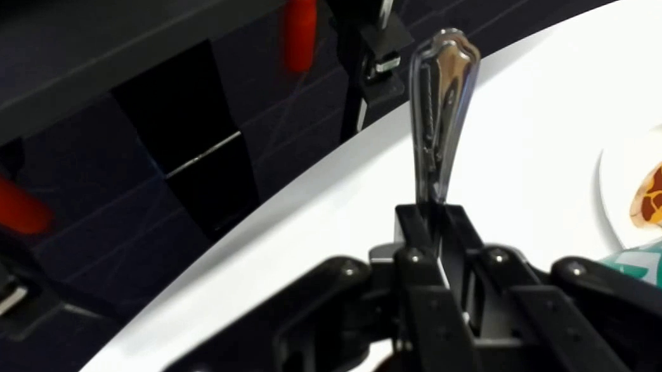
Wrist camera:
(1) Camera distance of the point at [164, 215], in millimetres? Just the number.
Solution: 1114
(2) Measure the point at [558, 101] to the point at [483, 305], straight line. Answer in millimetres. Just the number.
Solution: 272
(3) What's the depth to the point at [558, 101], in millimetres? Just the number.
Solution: 345
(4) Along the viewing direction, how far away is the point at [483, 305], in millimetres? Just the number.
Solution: 125
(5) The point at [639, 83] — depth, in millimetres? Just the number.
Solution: 355
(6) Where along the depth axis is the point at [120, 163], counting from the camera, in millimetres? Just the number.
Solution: 1158
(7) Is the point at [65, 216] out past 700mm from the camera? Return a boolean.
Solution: True
